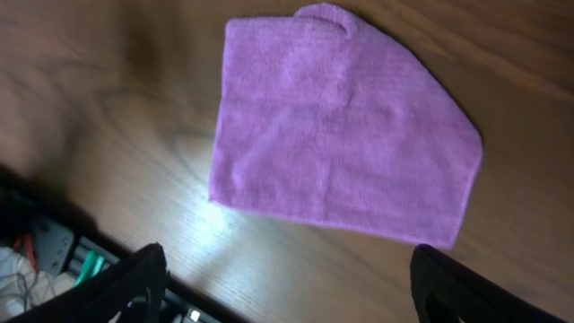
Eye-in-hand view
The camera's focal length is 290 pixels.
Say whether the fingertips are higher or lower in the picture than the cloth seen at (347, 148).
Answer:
Lower
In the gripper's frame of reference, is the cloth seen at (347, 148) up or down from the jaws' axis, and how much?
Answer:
Down 2.0 inches
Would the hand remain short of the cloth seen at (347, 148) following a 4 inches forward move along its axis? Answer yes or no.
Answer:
Yes
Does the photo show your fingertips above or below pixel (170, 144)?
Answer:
Below
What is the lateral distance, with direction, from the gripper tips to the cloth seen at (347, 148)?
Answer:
Right 2.7 inches
